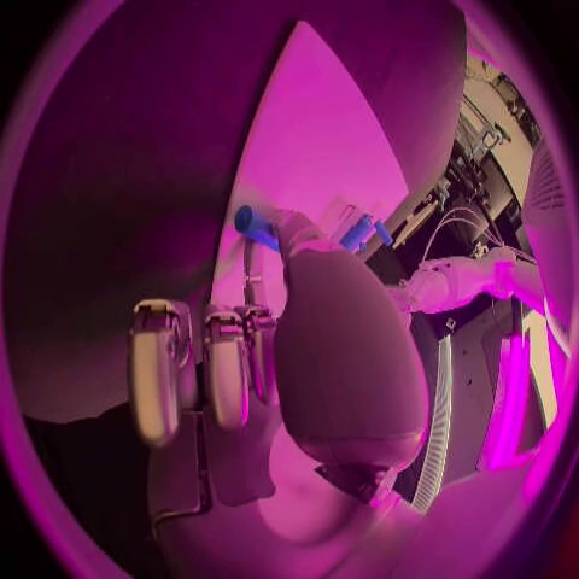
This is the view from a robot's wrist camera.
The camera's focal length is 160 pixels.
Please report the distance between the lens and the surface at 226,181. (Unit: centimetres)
About 8.1 centimetres
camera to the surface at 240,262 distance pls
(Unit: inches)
About 5.6 inches
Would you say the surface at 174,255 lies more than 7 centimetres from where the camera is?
Yes
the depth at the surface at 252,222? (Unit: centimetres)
About 10.2 centimetres
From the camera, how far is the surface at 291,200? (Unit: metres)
About 0.120 metres
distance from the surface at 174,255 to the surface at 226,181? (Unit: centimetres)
About 5.4 centimetres
